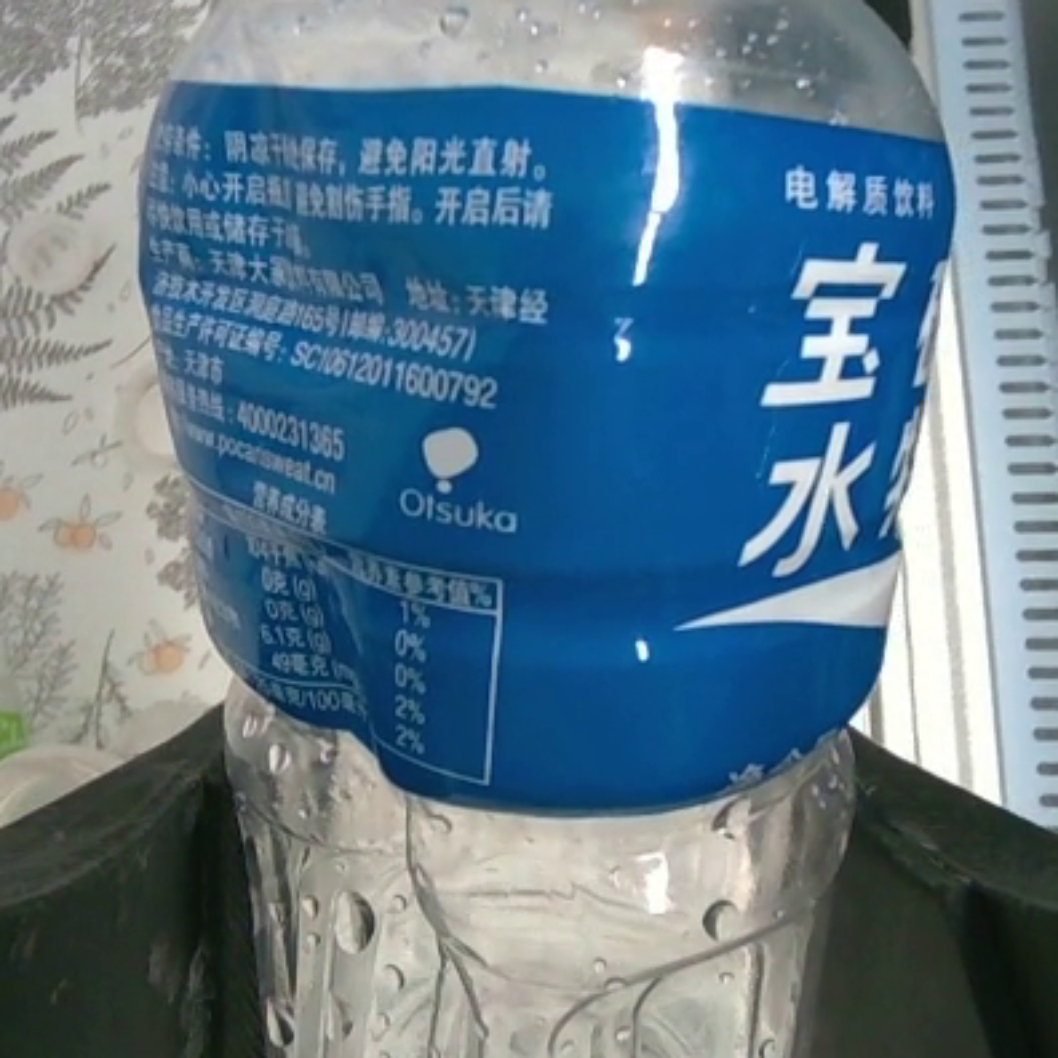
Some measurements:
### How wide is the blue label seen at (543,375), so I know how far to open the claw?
57 millimeters.

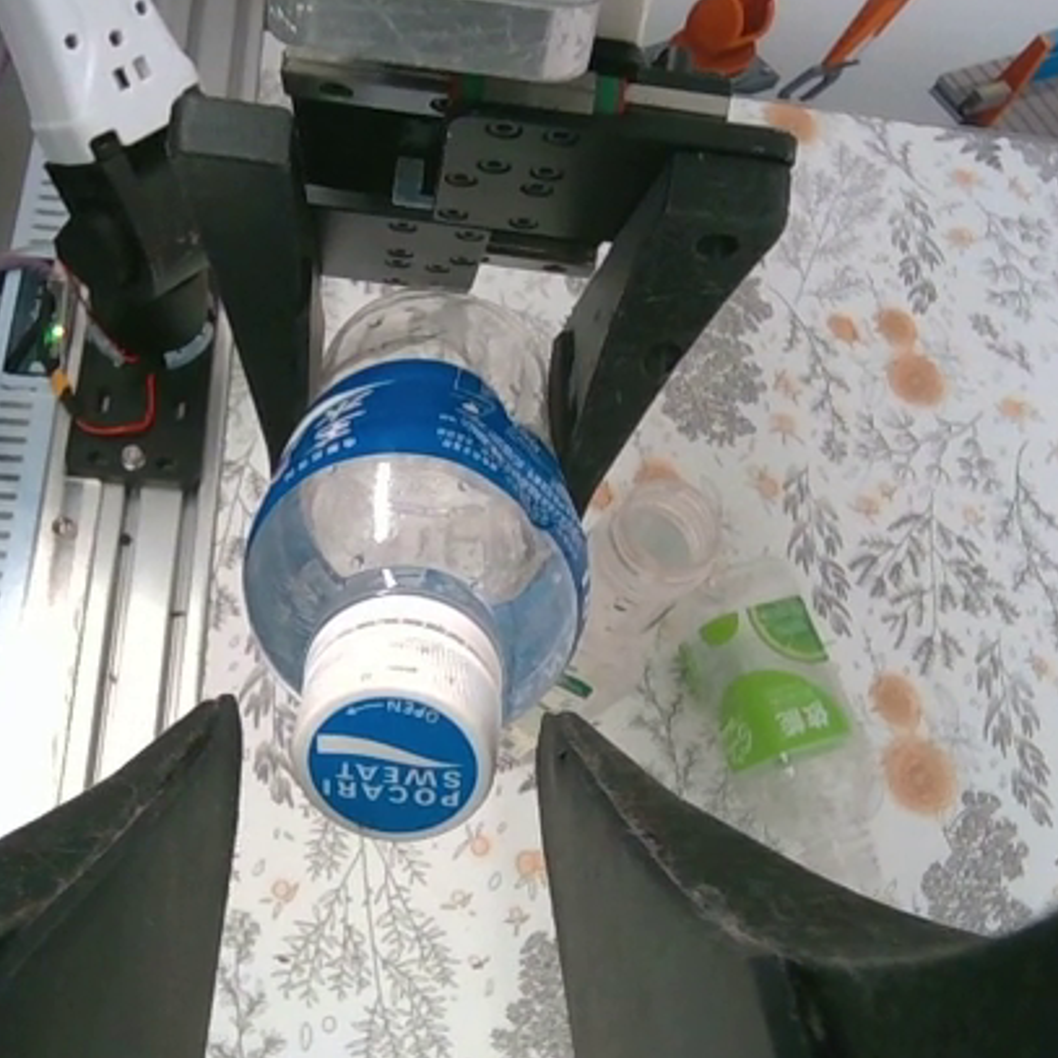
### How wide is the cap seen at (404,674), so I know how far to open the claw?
28 millimeters.

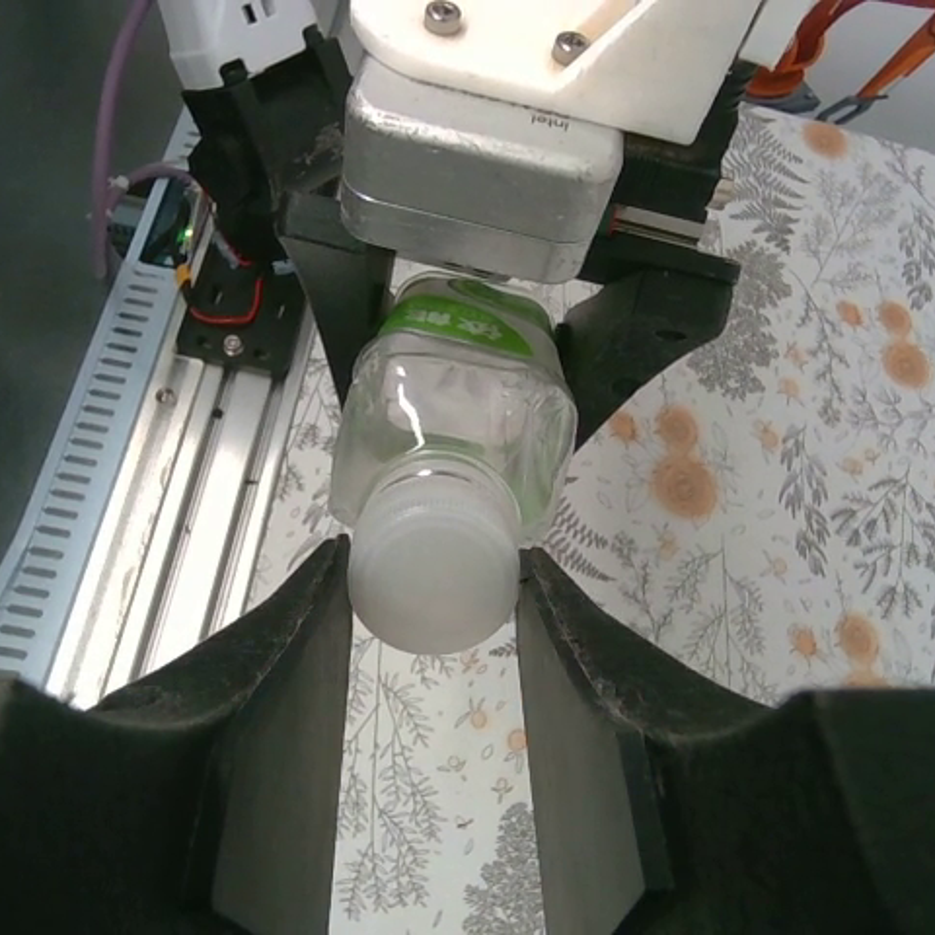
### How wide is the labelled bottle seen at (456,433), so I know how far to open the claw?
54 millimeters.

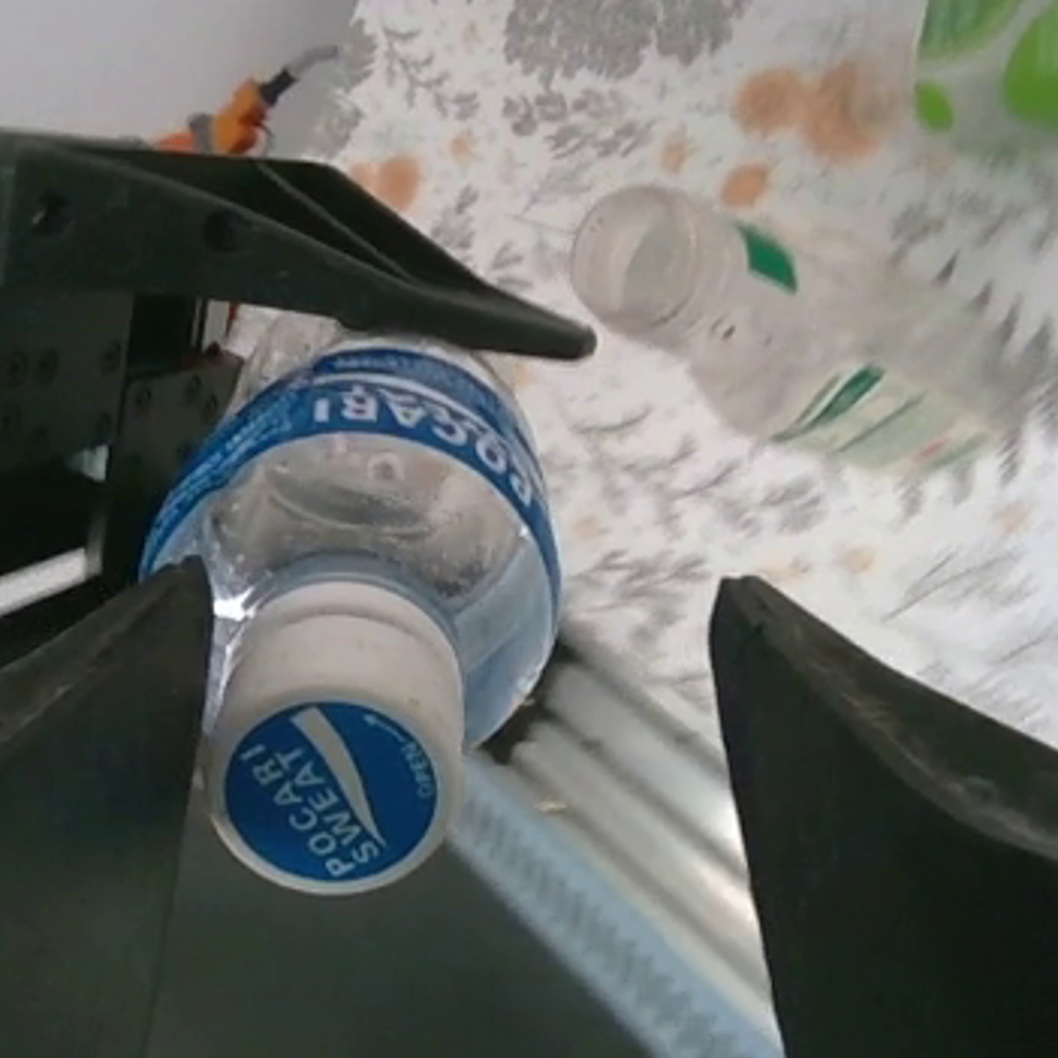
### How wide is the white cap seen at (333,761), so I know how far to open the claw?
28 millimeters.

